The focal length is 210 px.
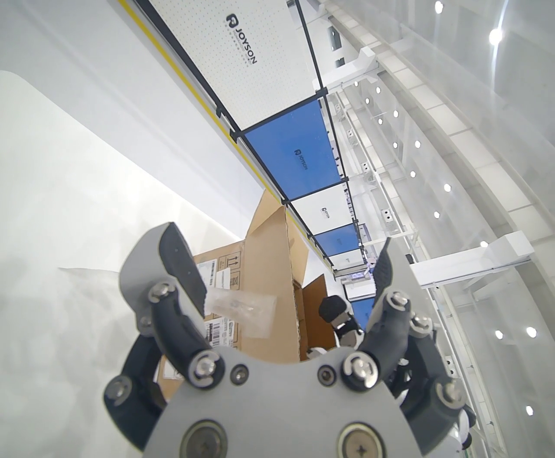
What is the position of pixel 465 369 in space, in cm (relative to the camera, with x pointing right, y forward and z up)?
(499.2, 525.4, -387.7)

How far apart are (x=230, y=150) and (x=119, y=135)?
4.409 feet

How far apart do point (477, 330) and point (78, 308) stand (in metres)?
7.974

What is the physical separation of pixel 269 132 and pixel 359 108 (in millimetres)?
6358

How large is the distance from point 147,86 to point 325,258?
16.342 ft

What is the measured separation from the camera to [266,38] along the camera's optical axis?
1.709 m

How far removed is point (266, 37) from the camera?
170.0cm

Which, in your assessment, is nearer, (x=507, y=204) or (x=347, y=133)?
(x=507, y=204)

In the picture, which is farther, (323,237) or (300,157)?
(323,237)

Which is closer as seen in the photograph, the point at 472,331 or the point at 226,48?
the point at 226,48

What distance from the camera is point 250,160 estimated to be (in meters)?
2.817

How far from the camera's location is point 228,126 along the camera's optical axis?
244.1cm

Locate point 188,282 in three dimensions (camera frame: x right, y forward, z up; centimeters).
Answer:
(-4.4, 9.5, -2.5)

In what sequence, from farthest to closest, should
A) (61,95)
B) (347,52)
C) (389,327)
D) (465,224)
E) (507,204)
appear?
(347,52) → (465,224) → (507,204) → (61,95) → (389,327)

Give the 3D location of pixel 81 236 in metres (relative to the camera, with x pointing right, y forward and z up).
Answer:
(-0.284, 0.277, -0.011)

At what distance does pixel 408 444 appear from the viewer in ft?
0.141

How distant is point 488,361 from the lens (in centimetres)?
495.2

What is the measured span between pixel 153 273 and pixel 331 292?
5347 mm

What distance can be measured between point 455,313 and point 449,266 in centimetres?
182.9

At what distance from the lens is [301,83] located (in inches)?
80.19

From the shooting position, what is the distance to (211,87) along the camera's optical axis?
1.997m

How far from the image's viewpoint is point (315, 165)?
9.741 feet

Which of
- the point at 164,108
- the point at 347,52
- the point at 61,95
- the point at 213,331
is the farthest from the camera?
the point at 347,52
